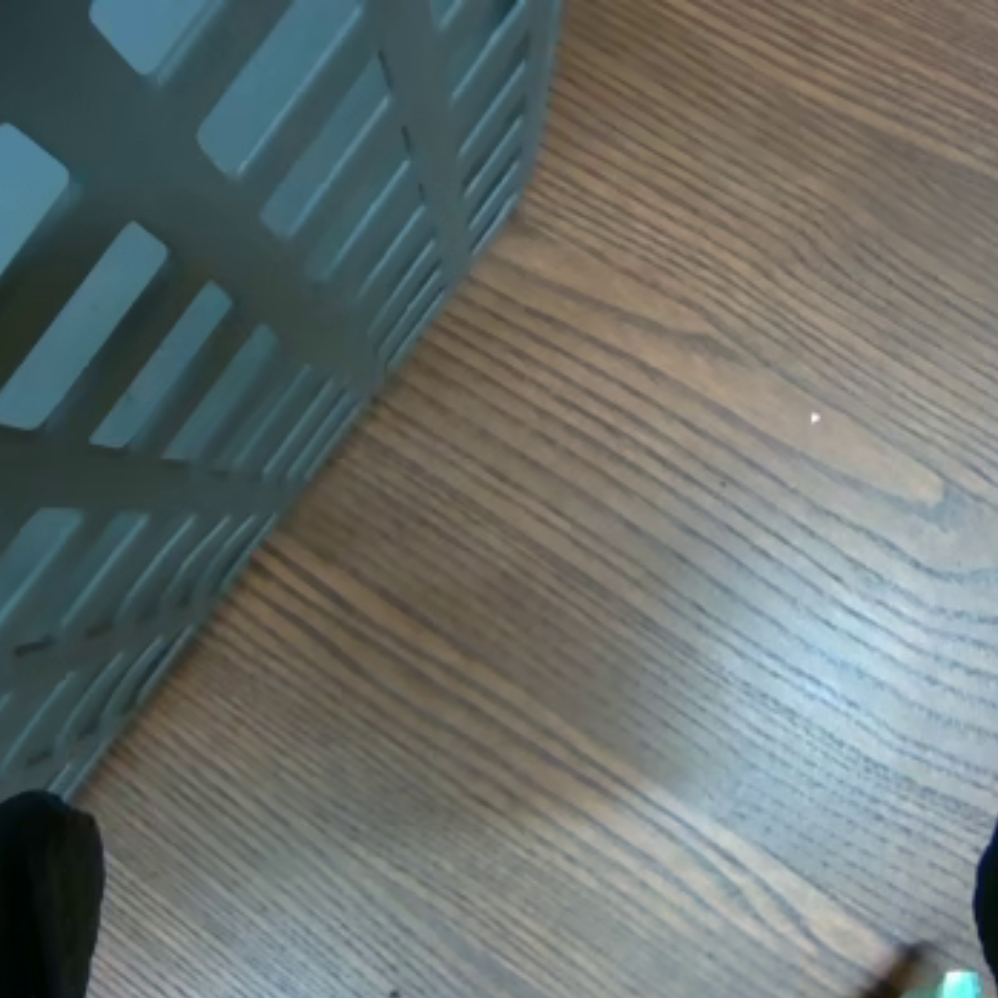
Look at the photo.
The horizontal and vertical correction to target the grey slatted basket at column 44, row 245 is 52 millimeters left and 54 millimeters up.
Counting only the direction the gripper points, the grey slatted basket at column 44, row 245 is ahead of the jaw tips by 33 millimeters.
